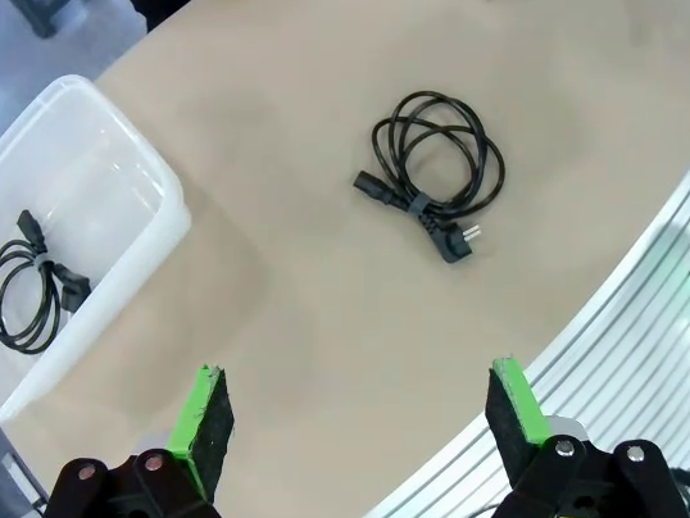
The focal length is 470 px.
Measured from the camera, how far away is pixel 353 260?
1.562 feet

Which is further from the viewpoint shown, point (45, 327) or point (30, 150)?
point (45, 327)

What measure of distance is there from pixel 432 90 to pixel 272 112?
0.599ft

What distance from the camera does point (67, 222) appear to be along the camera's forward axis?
1.547 feet

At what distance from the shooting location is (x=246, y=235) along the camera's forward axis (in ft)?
1.57

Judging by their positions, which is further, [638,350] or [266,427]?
[638,350]

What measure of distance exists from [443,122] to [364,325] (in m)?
0.24

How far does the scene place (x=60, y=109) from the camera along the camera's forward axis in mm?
399

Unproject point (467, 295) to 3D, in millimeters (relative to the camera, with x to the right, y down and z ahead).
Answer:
(127, 38, 472)

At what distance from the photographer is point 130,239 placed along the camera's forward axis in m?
0.47

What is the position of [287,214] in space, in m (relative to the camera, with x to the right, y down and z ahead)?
(-0.060, -0.046, 0.482)

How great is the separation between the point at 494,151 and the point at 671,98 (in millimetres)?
303

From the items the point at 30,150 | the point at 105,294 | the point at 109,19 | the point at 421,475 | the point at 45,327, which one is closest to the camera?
the point at 105,294

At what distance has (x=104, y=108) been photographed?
1.225ft

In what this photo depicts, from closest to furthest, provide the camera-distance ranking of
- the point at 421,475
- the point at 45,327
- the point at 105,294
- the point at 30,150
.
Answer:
the point at 105,294, the point at 30,150, the point at 45,327, the point at 421,475

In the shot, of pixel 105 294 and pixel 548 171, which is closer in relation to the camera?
pixel 105 294

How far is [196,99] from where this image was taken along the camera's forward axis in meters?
0.50

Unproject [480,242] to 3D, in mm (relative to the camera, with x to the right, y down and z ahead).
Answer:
(143, -17, 478)

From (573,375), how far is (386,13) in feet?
1.82

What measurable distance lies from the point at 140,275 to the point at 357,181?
0.24m

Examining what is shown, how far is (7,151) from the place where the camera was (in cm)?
38.5

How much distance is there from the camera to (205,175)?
48.7cm
